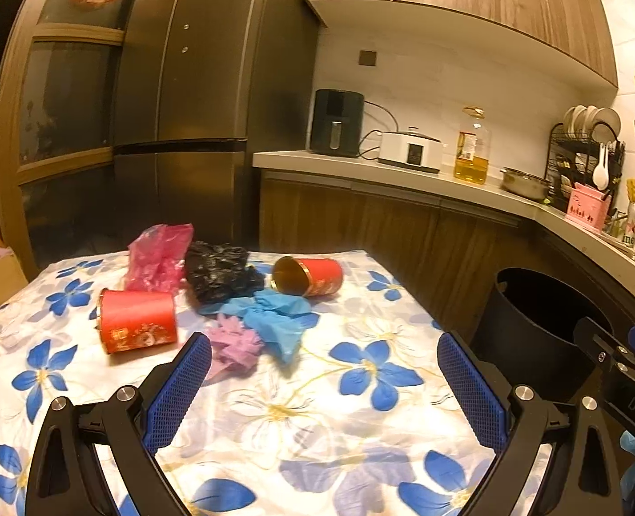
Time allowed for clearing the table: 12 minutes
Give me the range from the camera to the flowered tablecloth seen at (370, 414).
21.0 centimetres
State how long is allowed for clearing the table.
12 minutes
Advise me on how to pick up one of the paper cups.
Grip its sides gently to avoid crushing it.
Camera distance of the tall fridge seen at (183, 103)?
74.5 centimetres
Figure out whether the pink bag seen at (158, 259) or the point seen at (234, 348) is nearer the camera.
the point seen at (234, 348)
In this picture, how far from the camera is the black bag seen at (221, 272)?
31.7 centimetres
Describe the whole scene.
A table with a floral cloth stands in a kitchen, holding two red paper cups and several crumpled plastic bags. Behind it are a dark metallic fridge and a counter with appliances, a bottle of yellow liquid and a dish rack. A black bin stands on the right, and two gripper fingers with blue pads reach in from the bottom.
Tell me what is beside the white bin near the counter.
The bin near the counter is black, not white, and wooden-fronted cabinets are beside it.
